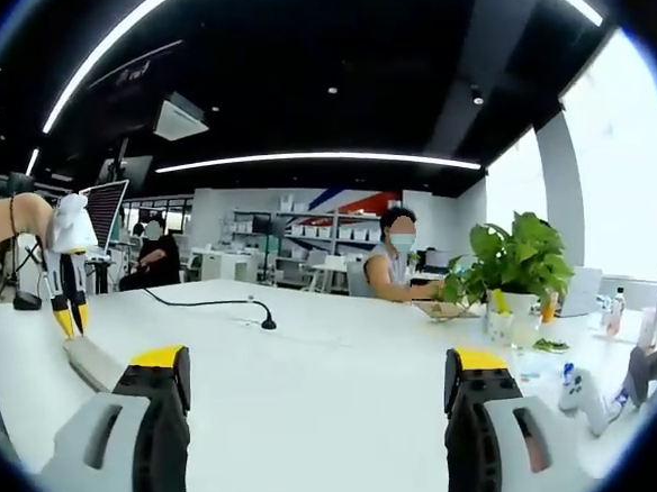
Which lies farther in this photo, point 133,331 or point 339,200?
point 339,200

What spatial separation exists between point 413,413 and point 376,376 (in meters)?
0.115

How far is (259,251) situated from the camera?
4601 millimetres

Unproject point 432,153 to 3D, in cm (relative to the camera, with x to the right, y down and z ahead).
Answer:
(176.1, -155.1, 350.4)

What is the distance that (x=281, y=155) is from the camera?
3.849 metres

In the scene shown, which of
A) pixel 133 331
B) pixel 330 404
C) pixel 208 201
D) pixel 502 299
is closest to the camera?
pixel 330 404

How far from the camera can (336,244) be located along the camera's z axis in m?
5.145

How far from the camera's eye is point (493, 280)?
1.918 feet

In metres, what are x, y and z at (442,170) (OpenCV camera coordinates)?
(2.360, -1.551, 4.309)

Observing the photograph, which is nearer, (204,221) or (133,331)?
(133,331)

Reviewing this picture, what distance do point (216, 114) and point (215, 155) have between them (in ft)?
4.976

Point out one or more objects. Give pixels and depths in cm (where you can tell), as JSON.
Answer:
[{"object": "person", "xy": [396, 263], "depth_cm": 126.5}, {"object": "small puck", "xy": [266, 322], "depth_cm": 54.1}, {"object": "table", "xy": [333, 424], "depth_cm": 22.2}, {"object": "potted plant", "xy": [514, 263], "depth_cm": 50.6}, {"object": "case", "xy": [95, 366]}]

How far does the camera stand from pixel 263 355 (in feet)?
1.292

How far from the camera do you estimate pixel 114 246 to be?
130.0cm

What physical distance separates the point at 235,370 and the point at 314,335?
9.86 inches

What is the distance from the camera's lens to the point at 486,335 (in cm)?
54.4

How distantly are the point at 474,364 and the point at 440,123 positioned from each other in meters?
3.387

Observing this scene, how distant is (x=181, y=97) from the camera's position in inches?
85.13
